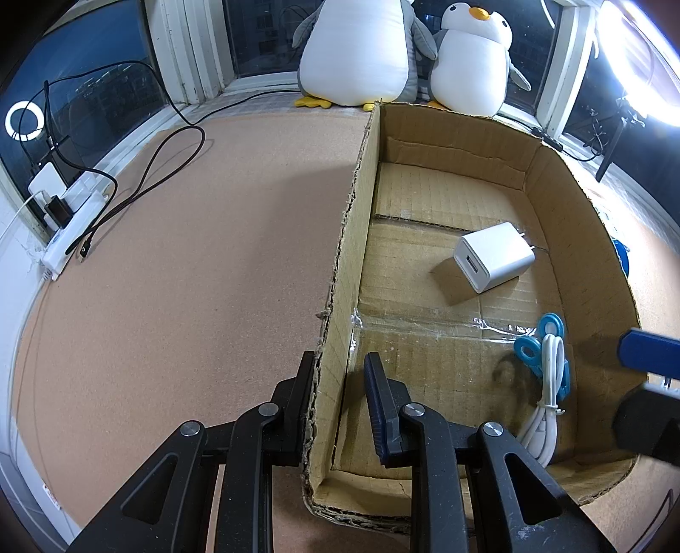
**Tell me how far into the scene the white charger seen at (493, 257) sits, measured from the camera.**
0.139 metres

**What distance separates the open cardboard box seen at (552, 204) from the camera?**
0.163 metres

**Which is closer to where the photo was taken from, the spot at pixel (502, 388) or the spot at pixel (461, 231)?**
the spot at pixel (502, 388)

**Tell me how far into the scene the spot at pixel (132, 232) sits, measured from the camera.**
0.195 metres

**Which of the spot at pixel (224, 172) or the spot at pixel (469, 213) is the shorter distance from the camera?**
the spot at pixel (469, 213)

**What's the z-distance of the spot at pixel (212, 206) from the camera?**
0.202 metres

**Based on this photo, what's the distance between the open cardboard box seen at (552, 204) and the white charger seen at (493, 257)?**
0.108 metres

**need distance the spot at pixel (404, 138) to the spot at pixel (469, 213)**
0.089 metres

